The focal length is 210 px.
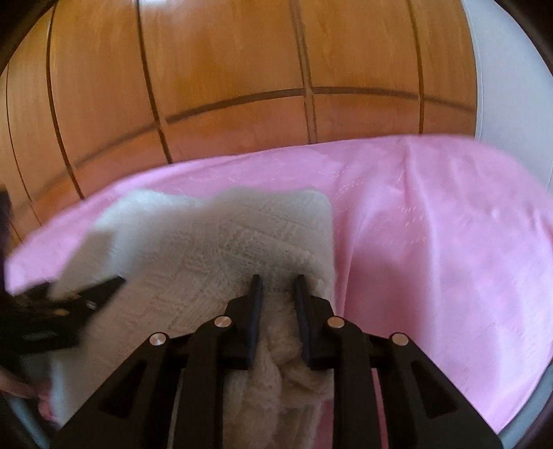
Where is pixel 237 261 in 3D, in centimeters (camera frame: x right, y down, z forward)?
(-2.4, 1.5, 12.8)

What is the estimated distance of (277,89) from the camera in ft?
1.63

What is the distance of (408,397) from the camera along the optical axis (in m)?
0.04

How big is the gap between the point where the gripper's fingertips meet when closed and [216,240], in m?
0.05

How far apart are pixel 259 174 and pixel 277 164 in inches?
1.81

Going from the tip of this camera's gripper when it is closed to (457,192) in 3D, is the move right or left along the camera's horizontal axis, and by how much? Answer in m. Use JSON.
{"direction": "right", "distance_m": 0.284}

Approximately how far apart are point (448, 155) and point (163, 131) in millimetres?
762

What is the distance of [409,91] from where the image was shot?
47.8 cm

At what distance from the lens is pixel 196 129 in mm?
541

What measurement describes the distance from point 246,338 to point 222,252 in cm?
6.8

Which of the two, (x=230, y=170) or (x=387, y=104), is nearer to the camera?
(x=230, y=170)

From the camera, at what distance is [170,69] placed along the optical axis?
16.07 inches

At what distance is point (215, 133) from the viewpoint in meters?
0.56

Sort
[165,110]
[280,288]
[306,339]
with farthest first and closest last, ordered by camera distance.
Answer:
[165,110], [280,288], [306,339]

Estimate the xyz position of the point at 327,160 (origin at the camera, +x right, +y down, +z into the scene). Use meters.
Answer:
(0.093, -0.143, 0.378)

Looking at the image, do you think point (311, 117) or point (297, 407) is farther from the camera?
point (311, 117)

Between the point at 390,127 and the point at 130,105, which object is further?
the point at 390,127

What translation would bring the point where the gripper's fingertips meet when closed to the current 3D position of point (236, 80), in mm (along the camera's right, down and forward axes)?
(-111, -460, 339)

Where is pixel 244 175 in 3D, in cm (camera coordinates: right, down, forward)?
(-5.8, -10.9, 37.1)

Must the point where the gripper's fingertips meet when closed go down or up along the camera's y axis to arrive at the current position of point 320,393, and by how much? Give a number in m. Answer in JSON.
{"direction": "down", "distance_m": 0.032}

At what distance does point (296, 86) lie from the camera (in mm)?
491

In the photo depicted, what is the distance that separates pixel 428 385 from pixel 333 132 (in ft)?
2.17

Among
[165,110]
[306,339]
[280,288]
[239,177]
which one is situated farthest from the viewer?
[165,110]

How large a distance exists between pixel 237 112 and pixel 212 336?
60.5cm

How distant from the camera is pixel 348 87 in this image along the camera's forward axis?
49.0cm

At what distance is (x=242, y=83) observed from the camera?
47.4 centimetres

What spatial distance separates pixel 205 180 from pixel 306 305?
1.166 ft
